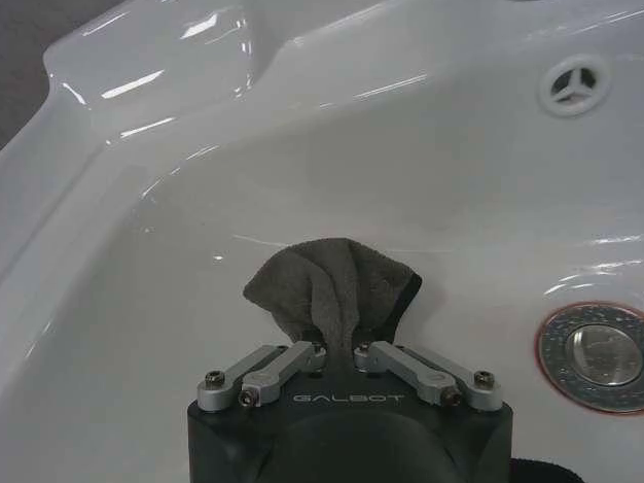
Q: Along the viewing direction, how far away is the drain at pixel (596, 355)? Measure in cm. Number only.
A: 21.2
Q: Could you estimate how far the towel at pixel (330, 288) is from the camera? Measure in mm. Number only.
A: 191
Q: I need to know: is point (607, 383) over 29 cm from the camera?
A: No
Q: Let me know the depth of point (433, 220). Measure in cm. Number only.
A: 24.6
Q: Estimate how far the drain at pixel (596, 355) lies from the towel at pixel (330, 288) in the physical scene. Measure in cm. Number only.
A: 14.7
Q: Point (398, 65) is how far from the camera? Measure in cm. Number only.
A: 21.7
